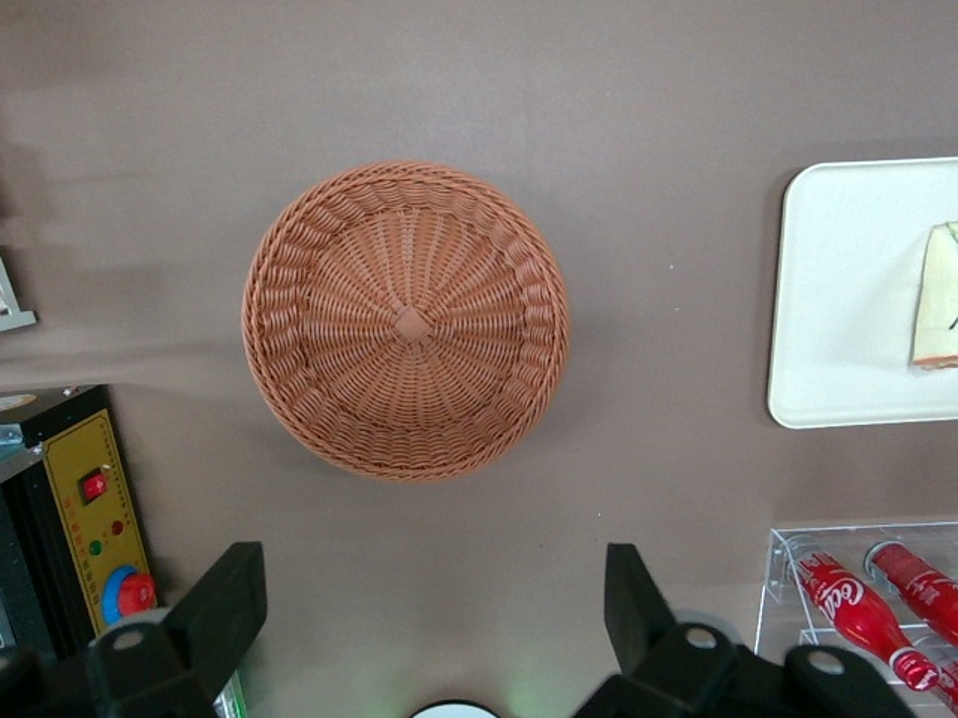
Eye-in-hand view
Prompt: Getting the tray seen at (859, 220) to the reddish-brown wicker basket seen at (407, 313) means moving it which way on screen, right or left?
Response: Left.

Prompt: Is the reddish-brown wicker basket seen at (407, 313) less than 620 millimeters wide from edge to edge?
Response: Yes.

